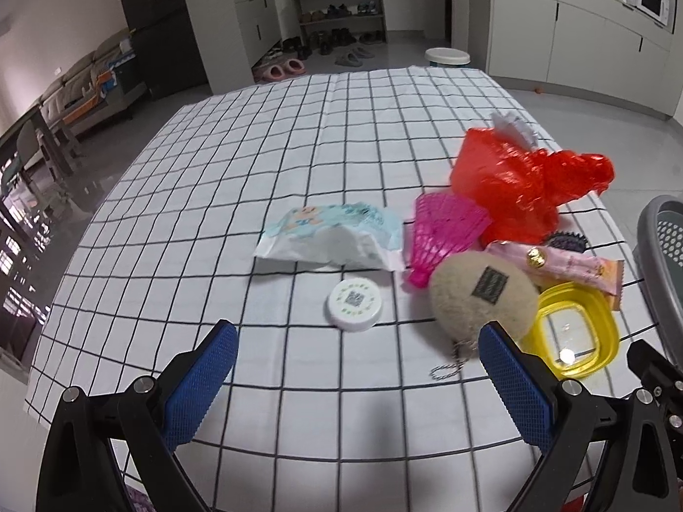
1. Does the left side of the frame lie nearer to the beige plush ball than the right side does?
no
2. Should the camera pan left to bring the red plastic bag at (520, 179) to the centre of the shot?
no
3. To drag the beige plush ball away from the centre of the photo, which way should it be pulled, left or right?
right
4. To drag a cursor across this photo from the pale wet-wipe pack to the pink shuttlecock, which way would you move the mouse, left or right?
right
